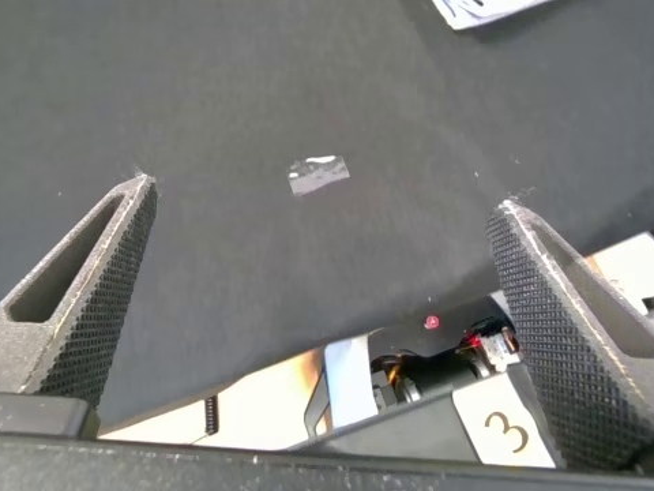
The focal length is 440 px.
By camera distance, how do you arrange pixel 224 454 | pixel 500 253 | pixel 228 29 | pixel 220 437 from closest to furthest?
1. pixel 224 454
2. pixel 500 253
3. pixel 220 437
4. pixel 228 29

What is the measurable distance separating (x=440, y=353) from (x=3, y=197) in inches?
17.79

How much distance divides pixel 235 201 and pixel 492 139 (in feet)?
0.878

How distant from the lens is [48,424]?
0.185ft

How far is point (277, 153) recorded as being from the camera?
44.1 centimetres

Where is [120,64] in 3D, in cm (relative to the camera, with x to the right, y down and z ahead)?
(-22.5, -19.7, 45.5)

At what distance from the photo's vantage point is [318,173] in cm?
43.8

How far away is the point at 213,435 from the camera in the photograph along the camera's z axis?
38.4 centimetres

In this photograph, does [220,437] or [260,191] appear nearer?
[220,437]

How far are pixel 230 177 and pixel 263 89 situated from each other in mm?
107

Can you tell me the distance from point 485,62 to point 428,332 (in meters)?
0.296

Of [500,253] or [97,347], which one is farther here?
[500,253]

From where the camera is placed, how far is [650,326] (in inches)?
3.53

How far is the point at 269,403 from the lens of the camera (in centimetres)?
39.1

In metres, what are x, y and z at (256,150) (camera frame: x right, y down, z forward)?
(-0.072, -0.096, 0.440)

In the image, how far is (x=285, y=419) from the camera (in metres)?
0.389

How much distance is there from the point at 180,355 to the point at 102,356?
31.0cm

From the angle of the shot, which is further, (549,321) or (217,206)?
(217,206)

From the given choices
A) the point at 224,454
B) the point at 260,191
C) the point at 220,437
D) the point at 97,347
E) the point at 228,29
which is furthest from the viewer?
the point at 228,29

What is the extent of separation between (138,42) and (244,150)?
7.15 inches

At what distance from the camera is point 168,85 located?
45.3 centimetres

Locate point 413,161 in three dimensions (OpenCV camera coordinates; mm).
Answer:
(85, -84, 451)

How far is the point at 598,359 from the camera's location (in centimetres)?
8.2
